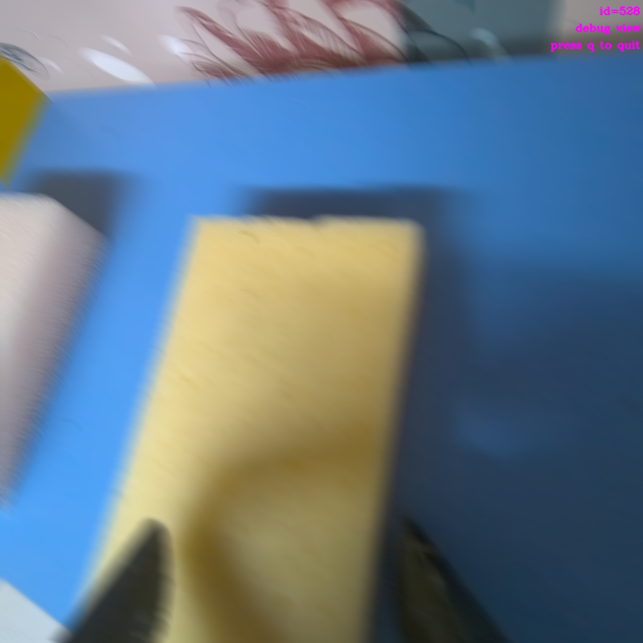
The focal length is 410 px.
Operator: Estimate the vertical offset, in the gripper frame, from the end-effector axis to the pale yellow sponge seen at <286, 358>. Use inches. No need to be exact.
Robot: 1 in up
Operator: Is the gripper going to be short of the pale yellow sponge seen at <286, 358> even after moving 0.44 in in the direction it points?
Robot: yes
